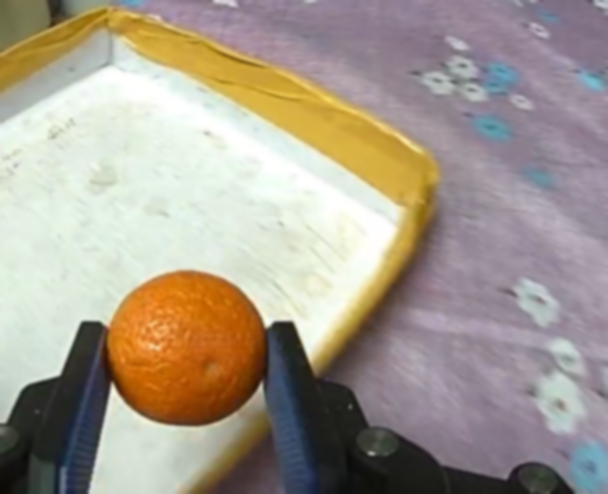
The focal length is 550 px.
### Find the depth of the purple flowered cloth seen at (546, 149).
The purple flowered cloth seen at (546, 149) is at a depth of 29.2 cm.

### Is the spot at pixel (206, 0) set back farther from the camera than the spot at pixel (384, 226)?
yes

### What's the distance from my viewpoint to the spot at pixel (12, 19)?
Measured from the camera, the spot at pixel (12, 19) is 154.8 cm away.

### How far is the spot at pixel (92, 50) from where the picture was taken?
The spot at pixel (92, 50) appears at a camera distance of 28.5 cm.

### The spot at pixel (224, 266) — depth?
Along the camera's viewing axis, the spot at pixel (224, 266) is 22.0 cm out.

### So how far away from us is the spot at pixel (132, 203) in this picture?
The spot at pixel (132, 203) is at a depth of 23.5 cm.

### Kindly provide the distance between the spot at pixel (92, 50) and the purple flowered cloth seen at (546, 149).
The Euclidean distance from the spot at pixel (92, 50) to the purple flowered cloth seen at (546, 149) measures 27.0 cm.

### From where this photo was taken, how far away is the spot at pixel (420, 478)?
From the viewpoint of this photo, the spot at pixel (420, 478) is 7.1 cm away.

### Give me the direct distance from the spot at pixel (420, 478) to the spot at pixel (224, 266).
The distance of the spot at pixel (420, 478) from the spot at pixel (224, 266) is about 15.9 cm.

